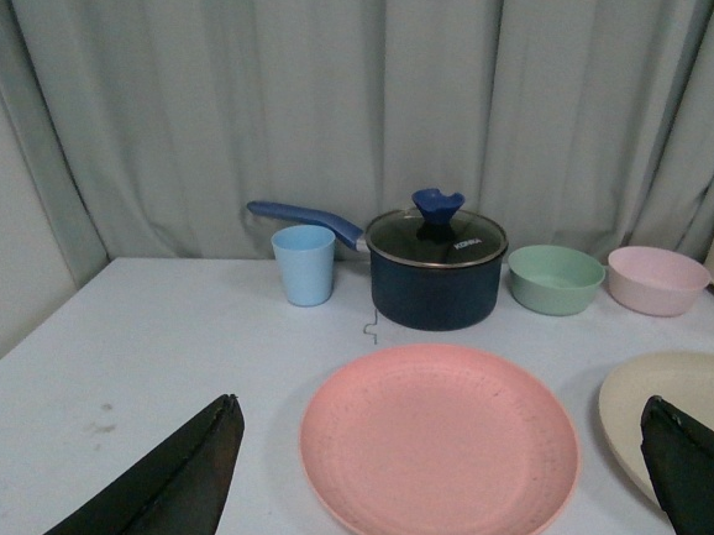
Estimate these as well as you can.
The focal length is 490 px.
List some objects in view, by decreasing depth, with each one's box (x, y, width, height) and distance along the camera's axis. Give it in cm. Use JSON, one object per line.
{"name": "green bowl", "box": [508, 245, 97, 71], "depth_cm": 67.4}
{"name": "pink bowl", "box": [608, 246, 102, 70], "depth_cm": 66.4}
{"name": "blue cup", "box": [272, 225, 63, 81], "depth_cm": 57.6}
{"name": "dark blue saucepan", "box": [247, 189, 261, 142], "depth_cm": 54.3}

